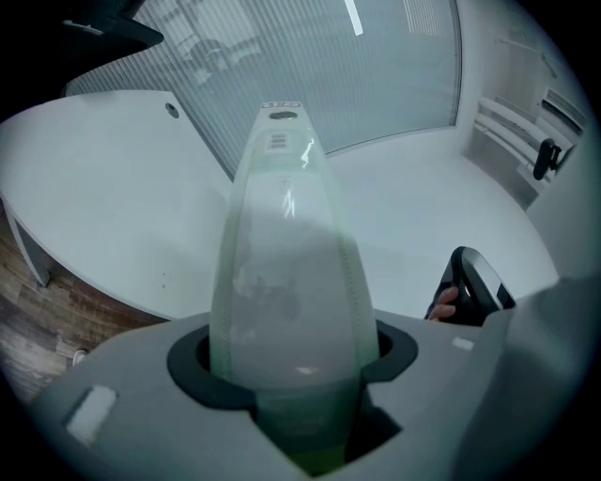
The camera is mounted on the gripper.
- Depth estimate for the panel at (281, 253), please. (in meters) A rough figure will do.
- 0.08 m
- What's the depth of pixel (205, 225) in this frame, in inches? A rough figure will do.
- 14 in
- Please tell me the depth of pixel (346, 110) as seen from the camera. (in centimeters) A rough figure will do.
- 50 cm
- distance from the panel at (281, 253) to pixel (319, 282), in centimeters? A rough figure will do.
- 3 cm
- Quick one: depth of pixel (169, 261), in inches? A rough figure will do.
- 8 in
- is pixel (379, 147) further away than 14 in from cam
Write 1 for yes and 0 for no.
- 1
